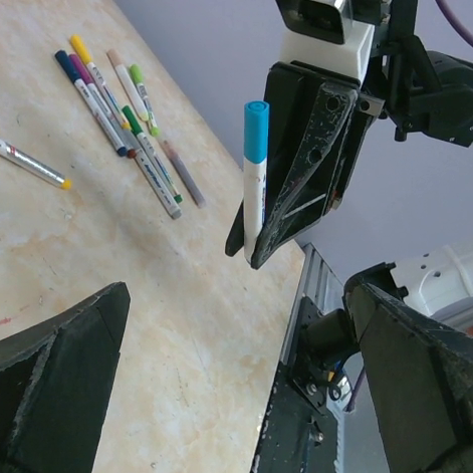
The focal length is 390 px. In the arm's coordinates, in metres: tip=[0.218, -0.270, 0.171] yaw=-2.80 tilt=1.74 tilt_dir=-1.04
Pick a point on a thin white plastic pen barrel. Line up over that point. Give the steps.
Thin white plastic pen barrel: pixel (257, 110)
Going straight down, the gripper lands at: (33, 439)
Gap right in the image ≈ -0.027 m, ignoring height (the point only appears right of the landing spot because of the viewpoint)
Gap up in the image ≈ 0.081 m
Image right, in the arm's axes = (cos(yaw), sin(yaw)) = (cos(-2.80), sin(-2.80)) = (-0.942, -0.335)
Image up, in the arm's axes = (-sin(yaw), cos(yaw)) = (0.335, -0.942)
Move = gap right × image right + gap up × image up = -0.027 × (-0.942, -0.335) + 0.081 × (0.335, -0.942) = (0.053, -0.067) m
Goal = tip + move = (0.218, -0.270) + (0.053, -0.067) = (0.271, -0.337) m
Distance to move = √(0.053² + (-0.067)²) = 0.085 m
Lined up before moving (within 0.02 m)? 0.085 ≥ 0.02, so no
